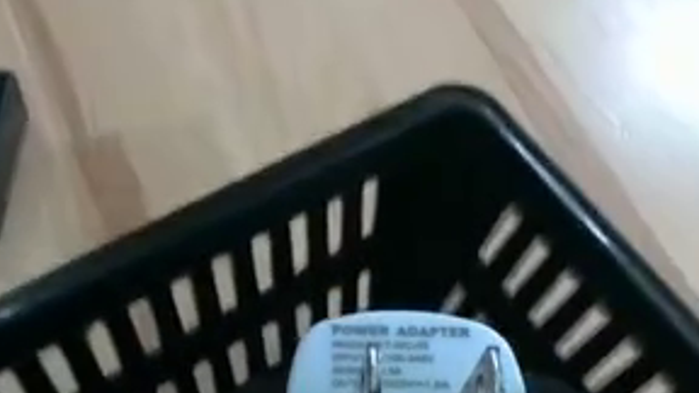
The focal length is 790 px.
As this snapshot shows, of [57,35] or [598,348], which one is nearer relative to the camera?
[598,348]

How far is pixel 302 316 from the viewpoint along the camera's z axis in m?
0.141

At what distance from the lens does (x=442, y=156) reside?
130 mm

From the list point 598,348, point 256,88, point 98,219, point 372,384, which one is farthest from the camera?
point 256,88

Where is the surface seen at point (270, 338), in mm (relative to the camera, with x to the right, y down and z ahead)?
(-14, 26, 141)

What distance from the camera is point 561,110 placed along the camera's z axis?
0.206 metres

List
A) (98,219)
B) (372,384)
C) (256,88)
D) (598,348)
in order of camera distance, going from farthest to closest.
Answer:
(256,88) → (98,219) → (598,348) → (372,384)

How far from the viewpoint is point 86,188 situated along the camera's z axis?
0.174m

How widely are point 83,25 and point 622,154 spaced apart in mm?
138

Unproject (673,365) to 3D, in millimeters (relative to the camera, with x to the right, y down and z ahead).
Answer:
(47, 24, 111)

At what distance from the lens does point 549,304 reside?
0.435ft

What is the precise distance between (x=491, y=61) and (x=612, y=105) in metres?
0.033

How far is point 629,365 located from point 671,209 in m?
0.086

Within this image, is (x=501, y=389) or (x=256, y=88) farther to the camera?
(x=256, y=88)

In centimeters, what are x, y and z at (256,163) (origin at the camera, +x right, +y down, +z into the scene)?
(-2.1, -0.7, 18.4)

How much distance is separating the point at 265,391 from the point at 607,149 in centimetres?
13.3

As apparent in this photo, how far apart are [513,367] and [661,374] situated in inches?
1.24

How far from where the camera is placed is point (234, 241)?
116 mm

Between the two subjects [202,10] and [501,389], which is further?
[202,10]

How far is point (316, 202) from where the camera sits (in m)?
0.122

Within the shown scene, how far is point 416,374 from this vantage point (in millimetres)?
95

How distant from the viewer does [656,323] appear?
112 millimetres

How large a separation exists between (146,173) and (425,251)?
73 mm
